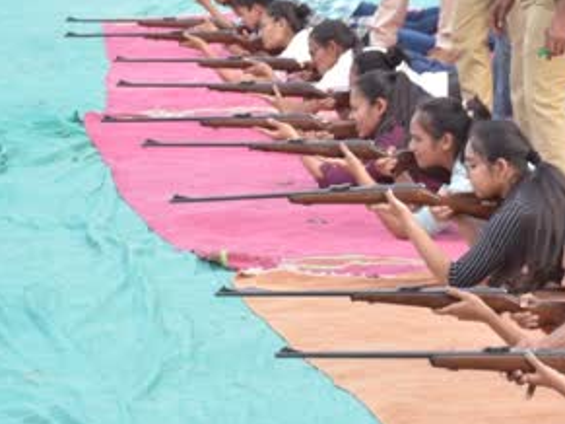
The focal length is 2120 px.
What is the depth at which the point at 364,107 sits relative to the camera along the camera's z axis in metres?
7.83

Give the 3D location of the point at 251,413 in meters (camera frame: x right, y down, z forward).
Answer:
(-0.08, 0.50, 5.35)

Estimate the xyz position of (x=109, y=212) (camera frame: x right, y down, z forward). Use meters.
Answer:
(-0.62, 0.00, 7.68)

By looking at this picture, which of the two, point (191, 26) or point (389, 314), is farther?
point (191, 26)

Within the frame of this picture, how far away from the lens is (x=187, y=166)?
8.49 meters

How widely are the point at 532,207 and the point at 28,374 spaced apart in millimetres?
1501

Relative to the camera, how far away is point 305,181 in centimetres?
815

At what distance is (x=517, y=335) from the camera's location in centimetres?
549

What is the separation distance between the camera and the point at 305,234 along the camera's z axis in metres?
7.29

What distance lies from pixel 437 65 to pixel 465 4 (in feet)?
5.37

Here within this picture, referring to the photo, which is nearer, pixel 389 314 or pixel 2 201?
pixel 389 314

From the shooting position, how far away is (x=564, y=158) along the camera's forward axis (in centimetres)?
687

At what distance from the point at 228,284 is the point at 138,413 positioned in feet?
4.35

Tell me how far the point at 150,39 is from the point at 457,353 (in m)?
6.68

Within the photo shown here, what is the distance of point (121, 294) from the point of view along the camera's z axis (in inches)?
259

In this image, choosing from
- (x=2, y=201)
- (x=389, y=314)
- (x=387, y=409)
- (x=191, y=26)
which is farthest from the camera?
(x=191, y=26)

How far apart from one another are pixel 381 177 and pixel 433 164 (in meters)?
0.61

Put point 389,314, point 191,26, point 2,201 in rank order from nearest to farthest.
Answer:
point 389,314 → point 2,201 → point 191,26

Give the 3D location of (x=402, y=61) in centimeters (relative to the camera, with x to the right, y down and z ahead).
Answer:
(52, -66, 922)

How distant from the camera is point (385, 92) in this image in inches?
310

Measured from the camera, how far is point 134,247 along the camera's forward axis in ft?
23.4

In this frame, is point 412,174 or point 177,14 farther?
point 177,14

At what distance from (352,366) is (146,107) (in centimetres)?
407
